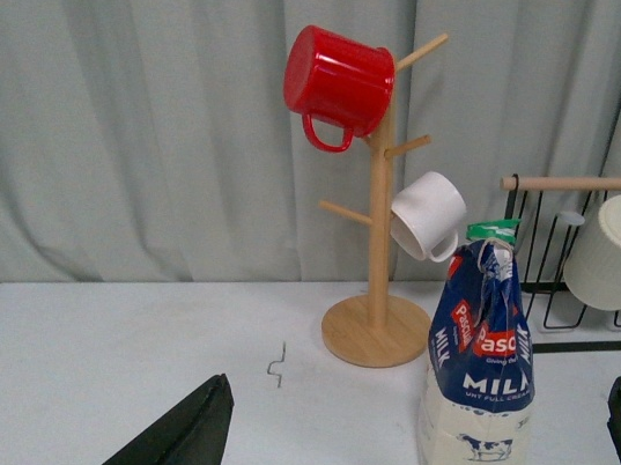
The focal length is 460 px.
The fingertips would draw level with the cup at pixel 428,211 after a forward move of 34.5 cm.
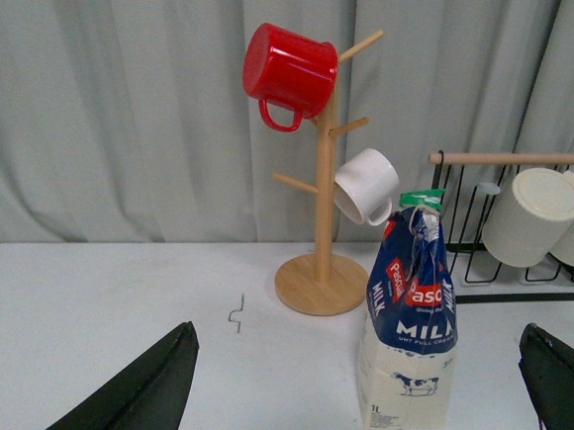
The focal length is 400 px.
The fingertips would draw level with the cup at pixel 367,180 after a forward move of 34.7 cm.
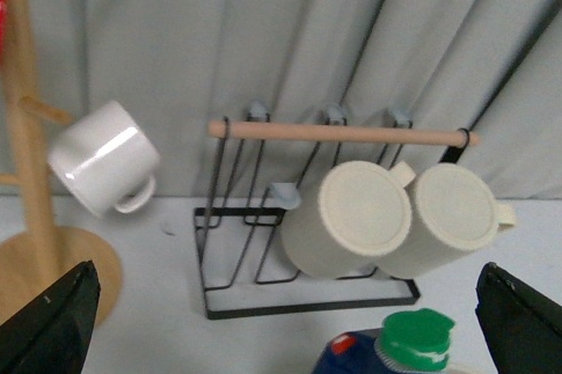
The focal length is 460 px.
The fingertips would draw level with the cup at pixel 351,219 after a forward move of 19.1 cm.
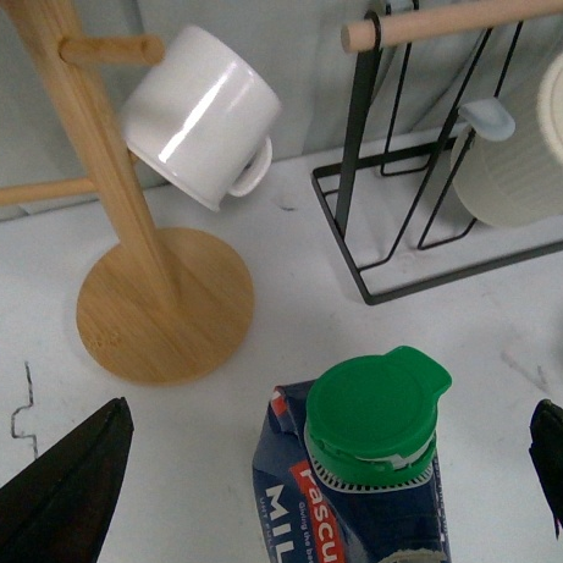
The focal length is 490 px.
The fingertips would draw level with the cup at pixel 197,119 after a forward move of 16.0 cm.
